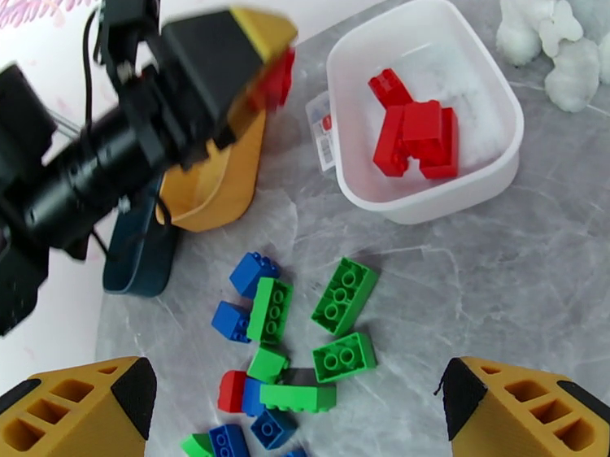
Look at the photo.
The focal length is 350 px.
[request] Please find the distance between the loose bricks and the gripper's fingertips.
[reply] 0.210 m.
